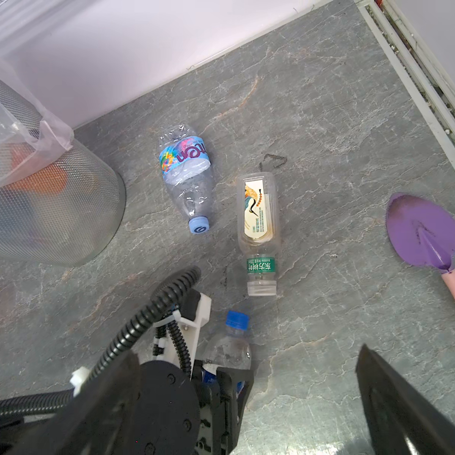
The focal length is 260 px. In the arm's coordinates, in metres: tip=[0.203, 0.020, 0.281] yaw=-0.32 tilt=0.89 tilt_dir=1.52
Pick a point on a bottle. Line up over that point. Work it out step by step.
Bottle: pixel (184, 160)
Where the gripper would land: (310, 341)
Offset right in the picture: about -0.183 m
Offset up in the picture: about 0.263 m
Picture right, in the arm's axes = (cos(yaw), sin(yaw)) = (cos(-0.32), sin(-0.32)) = (0.949, -0.315)
Picture up, in the arm's axes = (-sin(yaw), cos(yaw)) = (0.315, 0.949)
Move = offset right * picture right + offset up * picture up = -0.183 * (0.949, -0.315) + 0.263 * (0.315, 0.949) = (-0.091, 0.307) m
Target = tip + move = (0.203, 0.020) + (-0.091, 0.307) = (0.112, 0.327) m
Length of the move = sqrt((-0.091)^2 + 0.307^2) = 0.320 m
Lined up already (within 0.02 m)? 0.320 >= 0.02, so no
